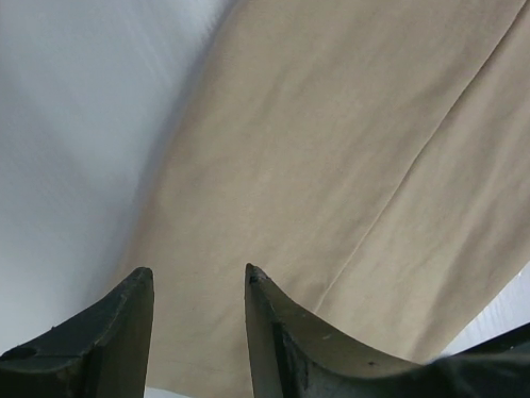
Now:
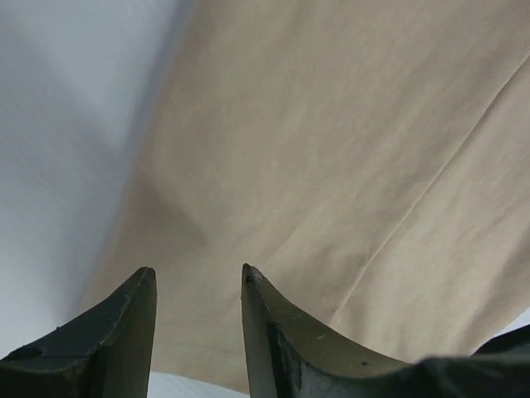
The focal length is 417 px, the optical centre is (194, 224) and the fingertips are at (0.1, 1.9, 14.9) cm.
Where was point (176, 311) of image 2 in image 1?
[168, 331]
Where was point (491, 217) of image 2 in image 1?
[421, 255]
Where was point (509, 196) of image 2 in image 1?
[433, 239]
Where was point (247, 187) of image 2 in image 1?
[229, 228]
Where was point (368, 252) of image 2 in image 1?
[326, 283]
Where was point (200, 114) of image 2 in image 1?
[194, 172]
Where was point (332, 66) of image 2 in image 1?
[292, 139]
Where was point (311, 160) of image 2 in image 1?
[278, 207]
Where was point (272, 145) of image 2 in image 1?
[249, 196]
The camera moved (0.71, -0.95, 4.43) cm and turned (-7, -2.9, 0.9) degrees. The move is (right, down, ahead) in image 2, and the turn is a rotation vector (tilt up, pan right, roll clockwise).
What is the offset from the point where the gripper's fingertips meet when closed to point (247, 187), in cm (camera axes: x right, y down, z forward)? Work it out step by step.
Same point in image 1: (229, 228)
Lens distortion: small
With the camera's turn undone = (229, 228) rotated by (7, 2.9, -0.9) degrees = (250, 176)
Shift in y = 176 - 187 = -11 px
Pixels from centre = 176 - 224 = -48 px
Depth = (focal length * move down - pixels from centre * move ahead) / shift = (417 * (-0.95) - (-48) * 4.43) / (-11) = (-396.15 - (-212.64)) / (-11) = -183.51 / (-11) = 16.7 cm
Right of the camera = (x - centre x) * depth / focal length = (247 - 194) * 16.7 / 417 = 2.1 cm
Down from the camera = (y - centre y) * depth / focal length = (187 - 224) * 16.7 / 417 = -1.5 cm
Offset = (right, down, depth) - fingertips = (2.1, -1.5, 16.7) - (0.1, 1.9, 14.9) = (2.0, -3.4, 1.8) cm
Between the fingers? no
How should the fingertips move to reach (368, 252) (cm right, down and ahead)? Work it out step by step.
Same point in image 1: (326, 283)
Lens distortion: small
With the camera's turn undone = (326, 283) rotated by (7, 2.9, -0.9) degrees = (349, 230)
Shift in y = 230 - 252 = -22 px
Pixels from centre = 230 - 224 = 6 px
Depth = (focal length * move down - pixels from centre * move ahead) / shift = (417 * (-0.95) - 6 * 4.43) / (-22) = (-396.15 - 26.58) / (-22) = -422.73 / (-22) = 19.2 cm
Right of the camera = (x - centre x) * depth / focal length = (368 - 194) * 19.2 / 417 = 8.0 cm
Down from the camera = (y - centre y) * depth / focal length = (252 - 224) * 19.2 / 417 = 1.3 cm
Offset = (right, down, depth) - fingertips = (8.0, 1.3, 19.2) - (0.1, 1.9, 14.9) = (7.9, -0.6, 4.3) cm
Between the fingers? no
